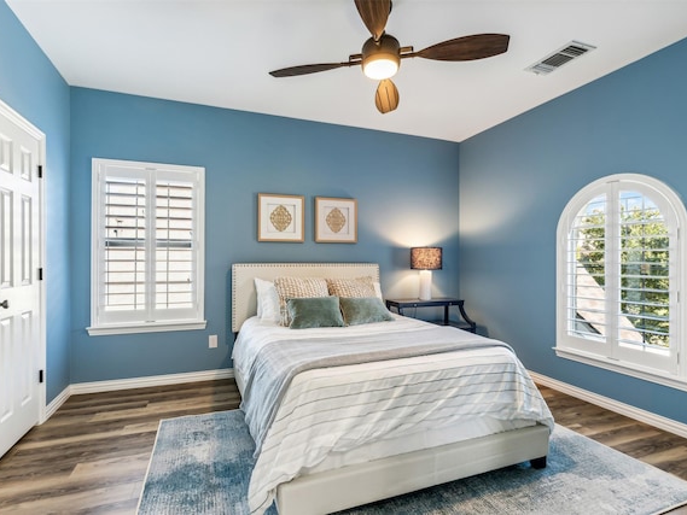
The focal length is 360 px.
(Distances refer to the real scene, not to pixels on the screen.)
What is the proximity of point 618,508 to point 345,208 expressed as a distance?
3383 millimetres

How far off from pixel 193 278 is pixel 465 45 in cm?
312

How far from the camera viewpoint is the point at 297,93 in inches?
137

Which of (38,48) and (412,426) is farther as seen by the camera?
(38,48)

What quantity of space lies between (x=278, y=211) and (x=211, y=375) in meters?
1.91

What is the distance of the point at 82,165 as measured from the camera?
3.32m

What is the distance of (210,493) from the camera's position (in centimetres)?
192

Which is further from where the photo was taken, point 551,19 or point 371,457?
point 551,19

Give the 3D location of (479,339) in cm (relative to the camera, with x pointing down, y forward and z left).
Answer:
(56, 247, -92)

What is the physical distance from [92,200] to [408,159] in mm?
3614

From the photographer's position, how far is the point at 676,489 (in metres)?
2.09

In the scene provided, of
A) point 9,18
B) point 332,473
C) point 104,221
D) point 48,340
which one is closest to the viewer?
point 332,473

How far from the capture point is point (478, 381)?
6.86 ft

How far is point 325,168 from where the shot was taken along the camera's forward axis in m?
4.28

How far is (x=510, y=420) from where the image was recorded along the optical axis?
2.15 meters

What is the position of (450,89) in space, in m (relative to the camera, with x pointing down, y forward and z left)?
(-1.61, 3.49, -1.03)

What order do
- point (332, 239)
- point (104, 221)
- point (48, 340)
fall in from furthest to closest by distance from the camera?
point (332, 239), point (104, 221), point (48, 340)

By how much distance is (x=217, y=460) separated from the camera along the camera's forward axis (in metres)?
2.26

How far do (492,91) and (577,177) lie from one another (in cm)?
117

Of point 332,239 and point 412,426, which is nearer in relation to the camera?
point 412,426

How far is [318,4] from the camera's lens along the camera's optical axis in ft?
7.43

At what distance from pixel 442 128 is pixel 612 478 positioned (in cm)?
377

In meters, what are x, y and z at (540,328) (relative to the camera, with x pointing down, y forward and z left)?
(0.75, 3.88, -2.07)
